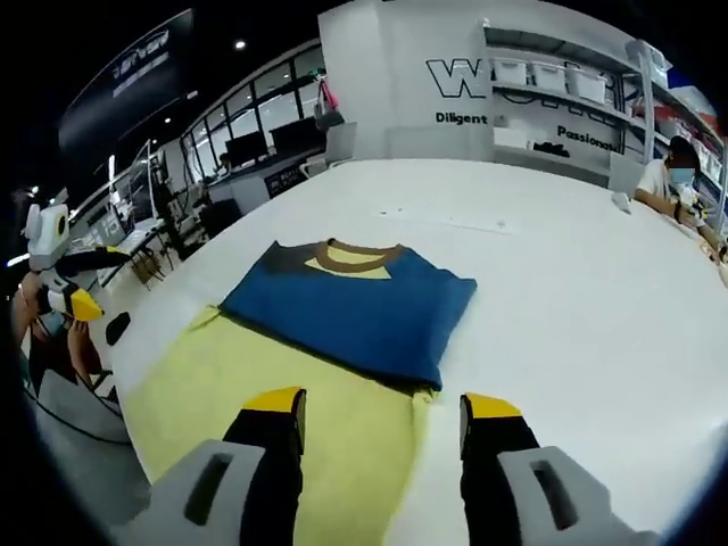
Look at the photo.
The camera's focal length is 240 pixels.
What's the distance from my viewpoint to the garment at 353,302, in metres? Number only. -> 0.274
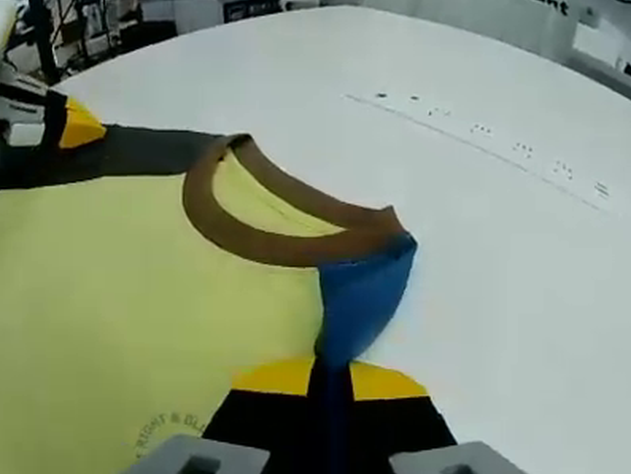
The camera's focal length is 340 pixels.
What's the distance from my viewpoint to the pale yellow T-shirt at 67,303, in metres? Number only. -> 0.135
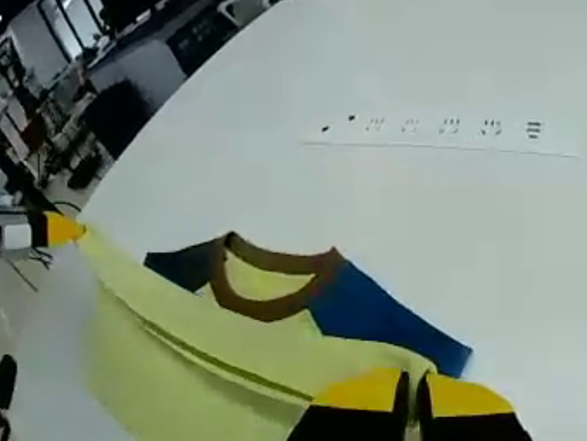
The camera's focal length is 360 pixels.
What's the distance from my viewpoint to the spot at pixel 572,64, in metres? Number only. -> 0.307
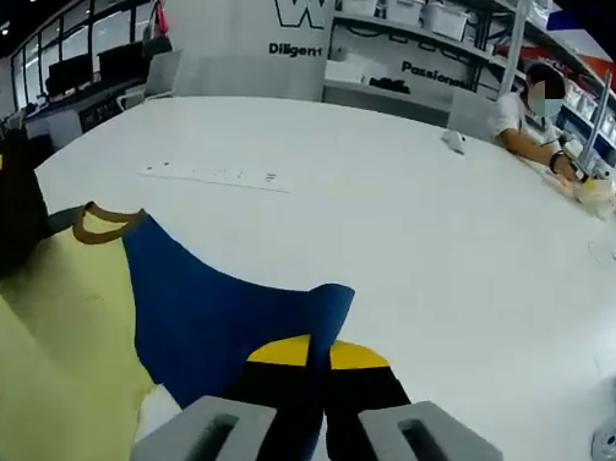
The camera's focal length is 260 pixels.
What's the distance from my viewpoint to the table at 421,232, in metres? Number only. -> 0.325
